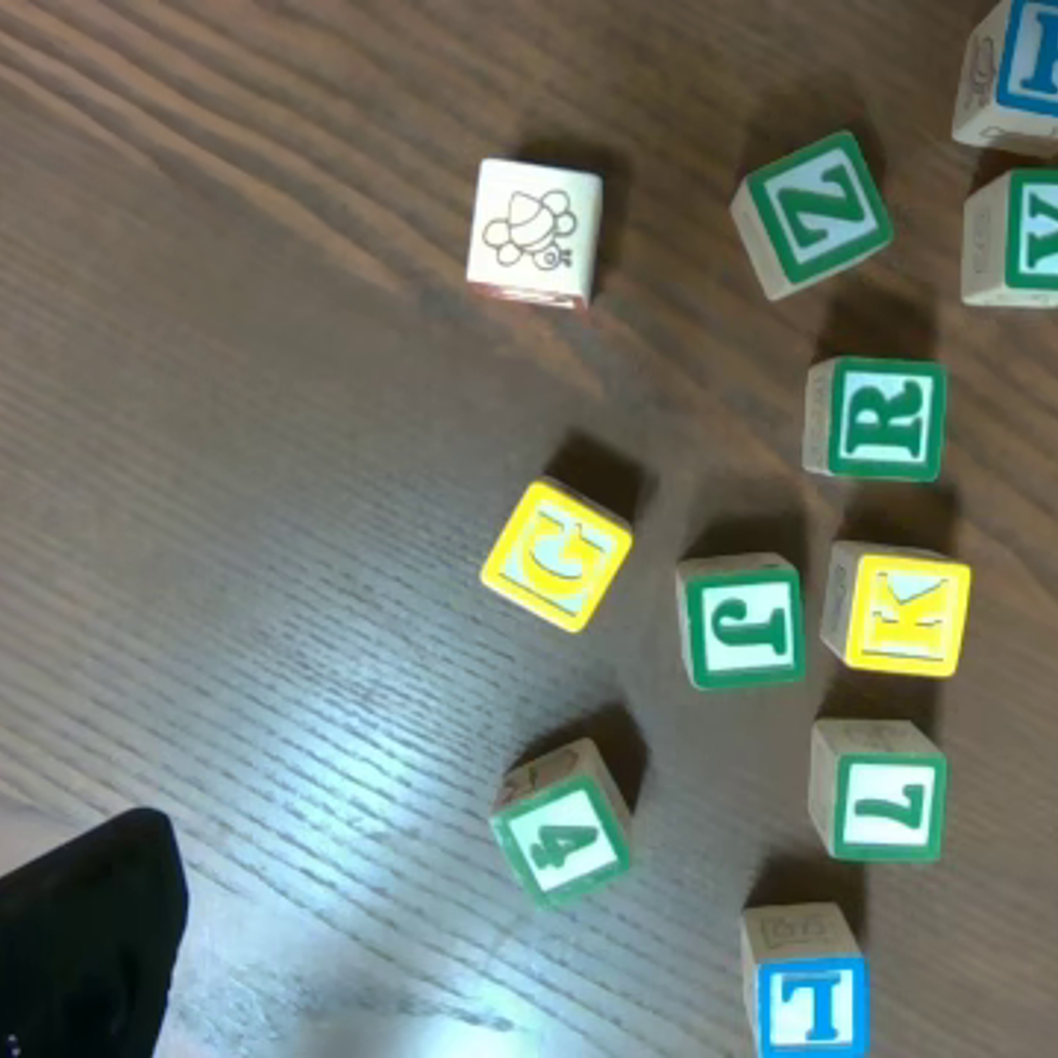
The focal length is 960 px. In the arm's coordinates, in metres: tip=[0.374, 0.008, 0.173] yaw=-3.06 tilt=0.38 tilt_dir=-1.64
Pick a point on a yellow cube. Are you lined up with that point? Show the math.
Yellow cube: pixel (559, 553)
Spot straight below the gripper: (598, 614)
Error right in the picture: about -0.011 m
Error up in the picture: about 0.016 m
Picture right, in the arm's axes = (cos(yaw), sin(yaw)) = (cos(-3.06), sin(-3.06)) = (-0.997, -0.082)
Picture up, in the arm's axes = (-sin(yaw), cos(yaw)) = (0.082, -0.997)
Move = error right * picture right + error up * picture up = -0.011 * (-0.997, -0.082) + 0.016 * (0.082, -0.997) = (0.012, -0.015) m
Target = tip + move = (0.374, 0.008) + (0.012, -0.015) = (0.386, -0.007) m
Distance to move = sqrt(0.012^2 + (-0.015)^2) = 0.019 m
Lined up (within 0.02 m)? 0.019 < 0.02, so yes
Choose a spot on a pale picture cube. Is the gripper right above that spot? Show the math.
Pale picture cube: pixel (533, 204)
Spot straight below the gripper: (598, 614)
Error right in the picture: about -0.017 m
Error up in the picture: about 0.103 m
Picture right, in the arm's axes = (cos(yaw), sin(yaw)) = (cos(-3.06), sin(-3.06)) = (-0.997, -0.082)
Picture up, in the arm's axes = (-sin(yaw), cos(yaw)) = (0.082, -0.997)
Move = error right * picture right + error up * picture up = -0.017 * (-0.997, -0.082) + 0.103 * (0.082, -0.997) = (0.025, -0.101) m
Target = tip + move = (0.374, 0.008) + (0.025, -0.101) = (0.399, -0.093) m
Distance to move = sqrt(0.025^2 + (-0.101)^2) = 0.104 m
Lined up (within 0.02 m)? 0.104 >= 0.02, so no
